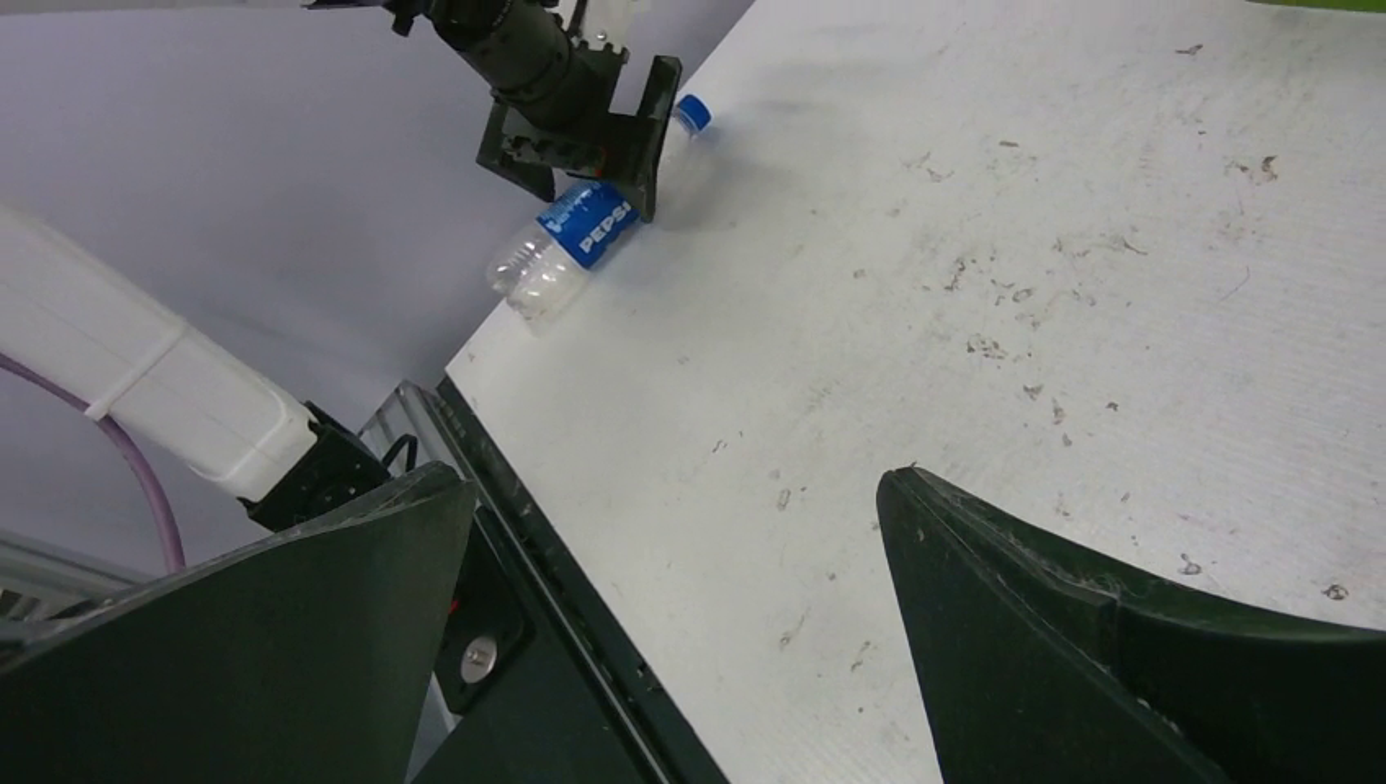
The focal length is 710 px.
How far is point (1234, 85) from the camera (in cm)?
33.2
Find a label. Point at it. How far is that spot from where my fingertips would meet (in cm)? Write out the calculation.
Where the fingertips would meet: at (673, 478), depth ≈ 14.9 cm
Label: at (589, 216), depth ≈ 58.4 cm
Ahead = object depth - fingertip depth = 58.4 - 14.9 = 43.5 cm
Right of the fingertips ≈ -7.8 cm
Down from the fingertips ≈ -16.2 cm
Straight-line distance = √(ahead² + right² + down²) = √(43.5² + (-7.8)² + (-16.2)²) = 47.1 cm
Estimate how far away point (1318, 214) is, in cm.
27.8
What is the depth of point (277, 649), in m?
0.080
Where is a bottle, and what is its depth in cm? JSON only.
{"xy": [546, 260], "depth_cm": 62.9}
